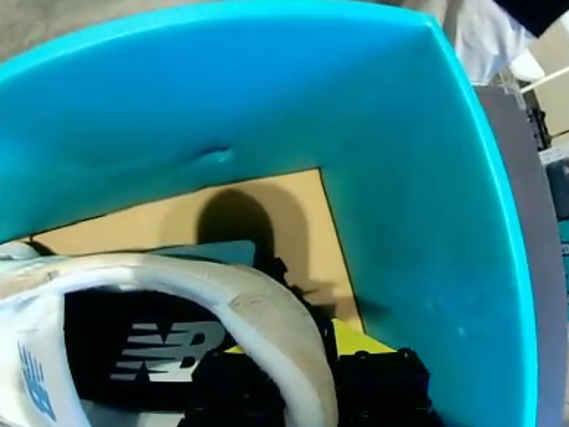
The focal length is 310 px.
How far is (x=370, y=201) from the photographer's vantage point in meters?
0.158

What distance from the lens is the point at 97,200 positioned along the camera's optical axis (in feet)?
0.493

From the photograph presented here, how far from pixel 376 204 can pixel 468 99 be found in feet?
0.263

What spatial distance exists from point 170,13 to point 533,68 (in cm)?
153.7

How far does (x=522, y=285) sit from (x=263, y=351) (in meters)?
0.085

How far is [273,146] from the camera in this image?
15.7 cm

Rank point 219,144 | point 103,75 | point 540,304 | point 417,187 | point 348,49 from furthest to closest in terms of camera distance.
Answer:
1. point 540,304
2. point 219,144
3. point 417,187
4. point 348,49
5. point 103,75

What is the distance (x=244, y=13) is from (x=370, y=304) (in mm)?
176

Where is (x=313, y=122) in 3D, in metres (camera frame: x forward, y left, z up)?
(0.141, -0.013, 0.043)

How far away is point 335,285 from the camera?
0.677 ft

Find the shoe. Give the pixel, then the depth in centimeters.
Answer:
(100,352), 12.2 centimeters

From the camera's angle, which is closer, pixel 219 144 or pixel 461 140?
pixel 461 140

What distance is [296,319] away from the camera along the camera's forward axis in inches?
3.57

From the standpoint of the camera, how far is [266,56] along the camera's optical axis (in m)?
0.087

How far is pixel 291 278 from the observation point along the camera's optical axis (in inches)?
7.88

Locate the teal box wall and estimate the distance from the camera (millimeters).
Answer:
(264,97), 110 millimeters

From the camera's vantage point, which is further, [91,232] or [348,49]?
[91,232]

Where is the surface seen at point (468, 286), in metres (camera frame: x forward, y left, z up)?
(0.101, -0.070, -0.029)

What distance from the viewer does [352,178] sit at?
170mm
